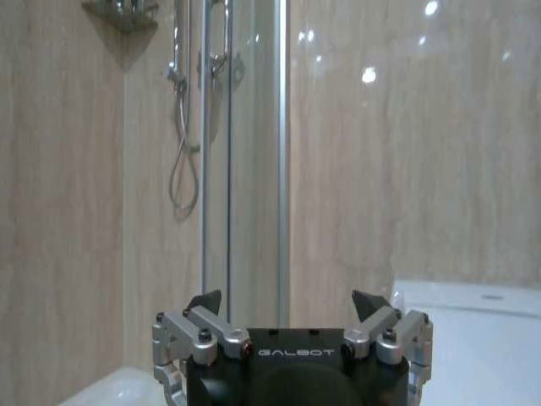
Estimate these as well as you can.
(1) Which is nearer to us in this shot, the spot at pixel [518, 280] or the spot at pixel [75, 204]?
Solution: The spot at pixel [518, 280]
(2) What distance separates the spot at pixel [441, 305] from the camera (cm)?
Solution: 60.3 centimeters
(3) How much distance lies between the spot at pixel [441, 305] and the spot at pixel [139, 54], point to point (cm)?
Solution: 133.2 centimeters
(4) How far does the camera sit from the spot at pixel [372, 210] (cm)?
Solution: 89.3 centimeters
